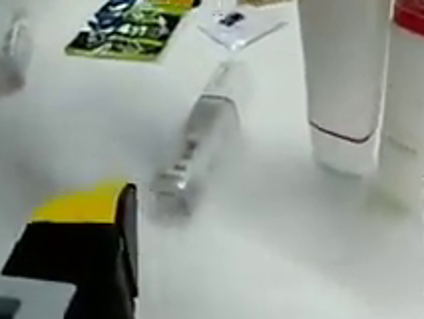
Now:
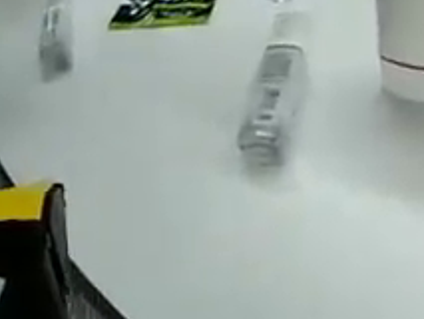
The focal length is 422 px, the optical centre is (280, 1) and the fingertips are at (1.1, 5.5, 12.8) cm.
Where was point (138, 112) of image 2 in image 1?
[72, 142]
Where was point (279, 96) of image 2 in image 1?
[197, 149]
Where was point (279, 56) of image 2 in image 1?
[208, 107]
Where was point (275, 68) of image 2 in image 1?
[201, 119]
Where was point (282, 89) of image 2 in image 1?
[202, 141]
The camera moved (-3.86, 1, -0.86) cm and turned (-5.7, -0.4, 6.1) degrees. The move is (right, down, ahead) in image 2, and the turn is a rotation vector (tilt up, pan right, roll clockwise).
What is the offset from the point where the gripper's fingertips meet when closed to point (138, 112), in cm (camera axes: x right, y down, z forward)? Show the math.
Match in image 1: (72, 142)
Lens distortion: too large to triangulate
Depth ≈ 30.3 cm
Right of the camera ≈ -10.9 cm
Down from the camera ≈ 8.5 cm
From the fingertips = (right, down, depth) − fingertips = (-10.9, 8.5, 30.3) − (1.1, 5.5, 12.8) = (-12.0, 3.0, 17.5) cm
Would the fingertips close on that exact spot? no
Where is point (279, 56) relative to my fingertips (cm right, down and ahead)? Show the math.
Match in image 1: (208, 107)
Lens distortion: small
With the camera's turn undone = (208, 107) rotated by (5.7, 0.4, -6.1) degrees = (222, 70)
Parallax in x = 222 − 279 = -57 px
Pixels from centre = 222 − 280 = -58 px
Depth = (focal length × move right − pixels from centre × move ahead) ÷ parallax = (422 × (-3.86) − (-58) × (-0.86)) ÷ (-57) = (-1628.92 − 49.88) ÷ (-57) = -1678.8 ÷ (-57) = 29.5 cm
Right of the camera = (x − centre x) × depth ÷ focal length = (279 − 280) × 29.5 ÷ 422 = -0.1 cm
Down from the camera = (y − centre y) × depth ÷ focal length = (56 − 1) × 29.5 ÷ 422 = 3.8 cm
From the fingertips = (right, down, depth) − fingertips = (-0.1, 3.8, 29.5) − (1.1, 5.5, 12.8) = (-1.2, -1.7, 16.7) cm
Would the fingertips close on that exact spot? no
